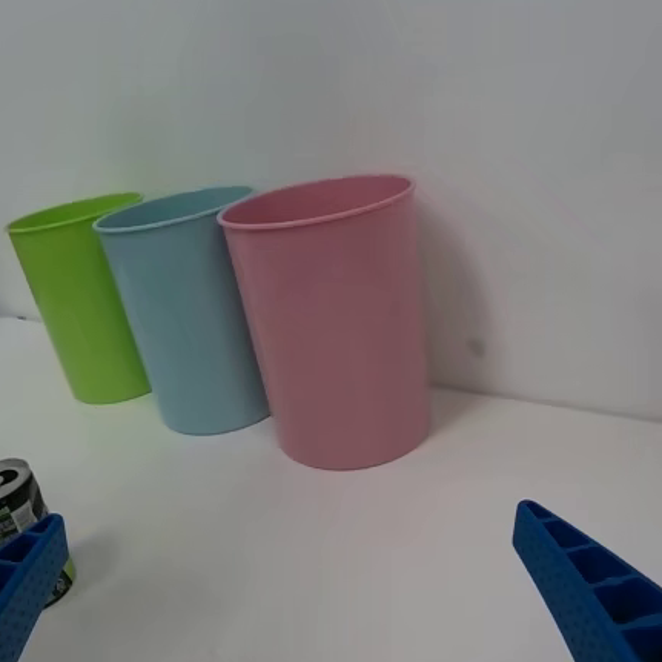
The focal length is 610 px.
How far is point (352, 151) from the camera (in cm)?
56.9
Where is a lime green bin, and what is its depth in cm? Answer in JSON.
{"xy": [66, 269], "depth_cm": 65.6}
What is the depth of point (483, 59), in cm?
46.5
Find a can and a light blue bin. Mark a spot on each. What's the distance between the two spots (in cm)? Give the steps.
Can: at (0, 501), depth ~ 40.0 cm
Light blue bin: at (177, 283), depth ~ 54.5 cm
Offset across the image ~ 18.6 cm
Depth offset = 54.5 - 40.0 = 14.5 cm
Total distance = sqrt(offset across the image**2 + depth offset**2) = sqrt(18.6**2 + 14.5**2) = 23.6 cm
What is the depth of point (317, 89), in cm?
56.2
